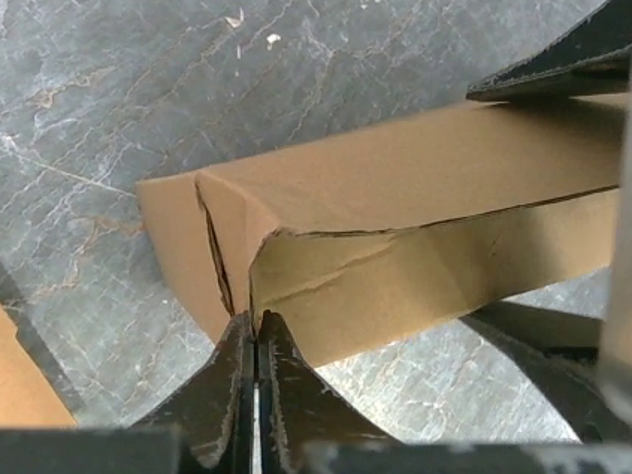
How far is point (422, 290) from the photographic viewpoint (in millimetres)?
233

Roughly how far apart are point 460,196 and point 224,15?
0.248 m

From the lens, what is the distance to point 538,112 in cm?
18.5

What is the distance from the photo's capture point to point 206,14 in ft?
1.110

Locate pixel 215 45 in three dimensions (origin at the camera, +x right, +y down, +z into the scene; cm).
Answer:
(-5.8, -11.1, 33.9)

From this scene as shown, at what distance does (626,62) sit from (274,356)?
3.79 inches

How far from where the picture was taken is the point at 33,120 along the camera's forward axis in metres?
0.304

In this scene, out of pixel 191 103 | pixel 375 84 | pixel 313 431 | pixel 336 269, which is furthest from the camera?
pixel 375 84

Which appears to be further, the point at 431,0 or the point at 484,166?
the point at 431,0

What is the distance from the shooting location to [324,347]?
8.63 inches

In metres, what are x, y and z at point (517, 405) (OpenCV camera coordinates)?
(0.135, 0.114, 0.402)

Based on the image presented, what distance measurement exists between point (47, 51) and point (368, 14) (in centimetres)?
19.3

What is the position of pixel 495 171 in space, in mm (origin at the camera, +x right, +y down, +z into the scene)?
(46, -17, 155)

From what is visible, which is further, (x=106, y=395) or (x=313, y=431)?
(x=106, y=395)

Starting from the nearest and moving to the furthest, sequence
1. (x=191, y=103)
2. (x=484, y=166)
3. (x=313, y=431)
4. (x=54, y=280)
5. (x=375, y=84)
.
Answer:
(x=313, y=431) → (x=484, y=166) → (x=54, y=280) → (x=191, y=103) → (x=375, y=84)

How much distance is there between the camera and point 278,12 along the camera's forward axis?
0.353 meters

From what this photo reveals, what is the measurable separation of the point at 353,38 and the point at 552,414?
0.285 m

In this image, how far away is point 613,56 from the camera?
132 millimetres

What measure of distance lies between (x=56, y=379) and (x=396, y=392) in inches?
8.03

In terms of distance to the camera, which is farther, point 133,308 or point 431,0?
point 431,0

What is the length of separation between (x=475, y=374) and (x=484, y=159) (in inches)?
10.33

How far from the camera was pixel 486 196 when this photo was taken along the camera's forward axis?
0.469ft

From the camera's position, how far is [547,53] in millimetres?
154
